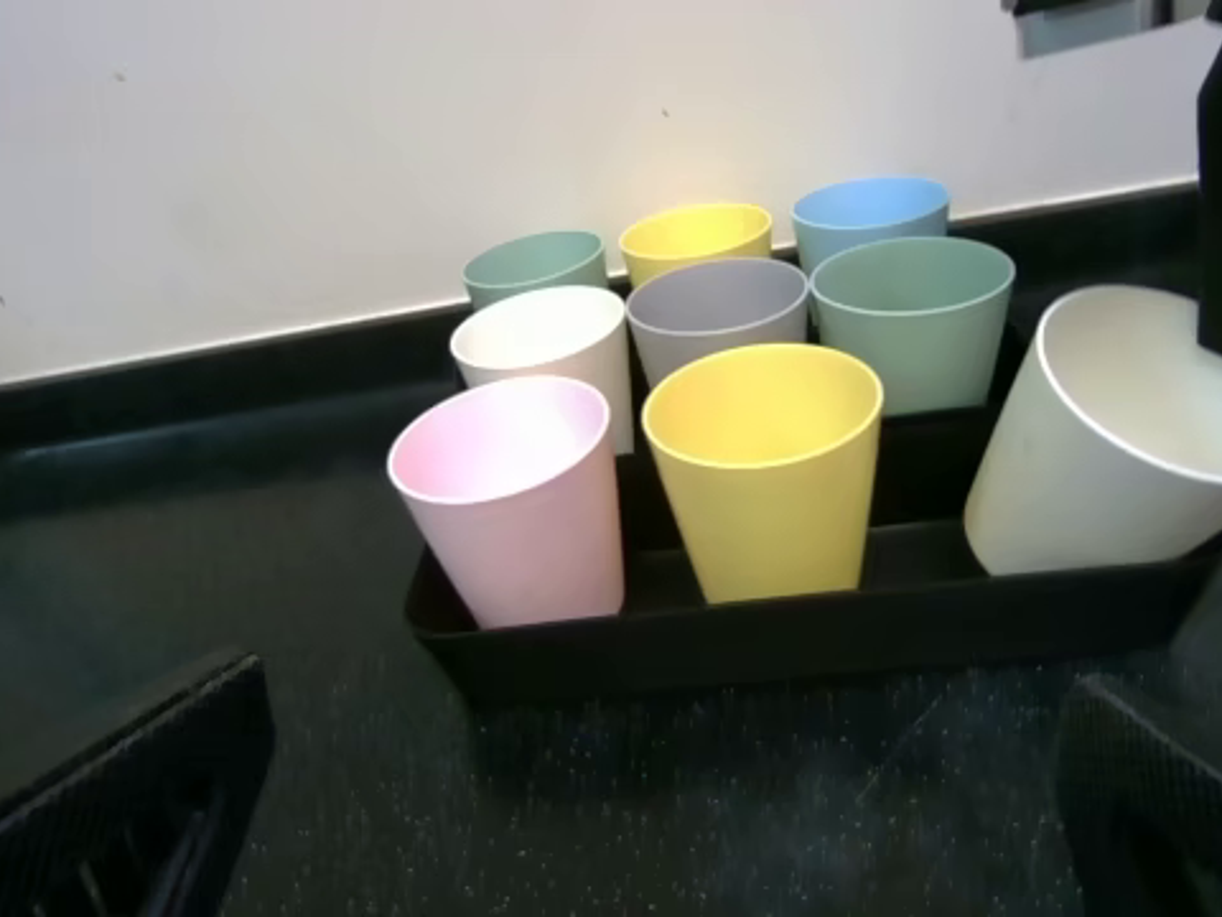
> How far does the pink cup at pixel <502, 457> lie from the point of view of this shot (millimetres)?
The depth is 313 mm.
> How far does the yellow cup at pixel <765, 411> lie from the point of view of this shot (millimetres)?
The depth is 304 mm.
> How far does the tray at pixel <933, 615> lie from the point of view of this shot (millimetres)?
The depth is 264 mm.
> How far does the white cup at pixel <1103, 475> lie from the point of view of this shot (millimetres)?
The depth is 222 mm.
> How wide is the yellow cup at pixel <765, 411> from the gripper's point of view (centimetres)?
About 6.4 cm, judging by the image.
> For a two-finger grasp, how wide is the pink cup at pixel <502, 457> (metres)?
My estimate is 0.066 m.
